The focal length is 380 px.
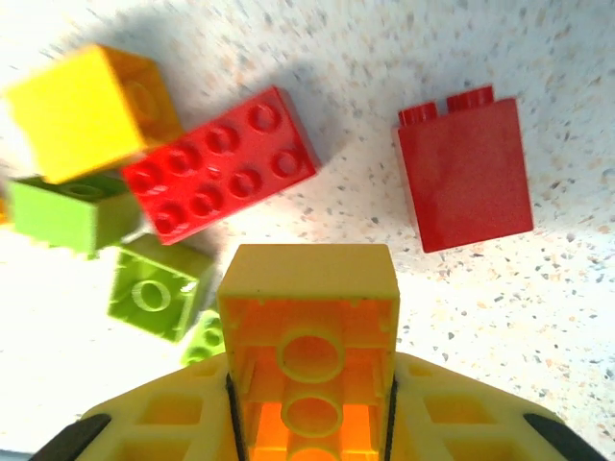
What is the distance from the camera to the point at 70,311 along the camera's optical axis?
0.177 meters

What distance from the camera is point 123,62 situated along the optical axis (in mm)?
117

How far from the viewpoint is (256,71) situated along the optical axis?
0.135 meters

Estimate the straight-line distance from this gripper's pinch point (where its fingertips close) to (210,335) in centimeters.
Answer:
6.9

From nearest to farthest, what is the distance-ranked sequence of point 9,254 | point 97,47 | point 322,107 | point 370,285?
point 370,285 → point 97,47 → point 322,107 → point 9,254

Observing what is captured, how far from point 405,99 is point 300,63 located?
0.039 metres

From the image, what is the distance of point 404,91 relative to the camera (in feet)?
0.426

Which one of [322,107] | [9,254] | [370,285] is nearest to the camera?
[370,285]

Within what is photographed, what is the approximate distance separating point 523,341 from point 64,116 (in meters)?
0.185

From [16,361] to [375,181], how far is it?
201 millimetres

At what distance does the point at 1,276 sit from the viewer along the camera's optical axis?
0.579ft

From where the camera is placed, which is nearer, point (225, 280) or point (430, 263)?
point (225, 280)

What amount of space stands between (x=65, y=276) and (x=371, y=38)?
0.540 ft

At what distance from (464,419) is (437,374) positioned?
1.4 centimetres

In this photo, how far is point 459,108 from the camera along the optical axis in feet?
0.354

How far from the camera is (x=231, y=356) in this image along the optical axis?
0.223 ft

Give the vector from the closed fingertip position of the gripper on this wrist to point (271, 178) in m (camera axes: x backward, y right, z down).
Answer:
(-0.032, -0.014, -0.053)

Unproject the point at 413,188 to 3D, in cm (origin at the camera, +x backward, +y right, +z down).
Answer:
(-10.9, 3.0, -1.3)

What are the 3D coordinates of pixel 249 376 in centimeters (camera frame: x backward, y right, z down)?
(-7.2, -1.1, 2.7)

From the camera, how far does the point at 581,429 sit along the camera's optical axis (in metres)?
0.159

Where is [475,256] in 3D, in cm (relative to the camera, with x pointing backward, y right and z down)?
(-14.3, 6.4, 0.9)

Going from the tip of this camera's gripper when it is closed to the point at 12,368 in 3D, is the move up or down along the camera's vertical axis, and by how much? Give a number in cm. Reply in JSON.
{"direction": "down", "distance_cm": 3.5}

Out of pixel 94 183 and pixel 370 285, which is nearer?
pixel 370 285

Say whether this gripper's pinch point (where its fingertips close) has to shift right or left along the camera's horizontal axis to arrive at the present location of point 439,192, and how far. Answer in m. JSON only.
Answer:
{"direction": "right", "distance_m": 0.036}

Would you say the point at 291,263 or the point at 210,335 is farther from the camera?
the point at 210,335

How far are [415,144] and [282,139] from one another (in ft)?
0.138

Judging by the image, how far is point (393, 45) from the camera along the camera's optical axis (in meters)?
0.126
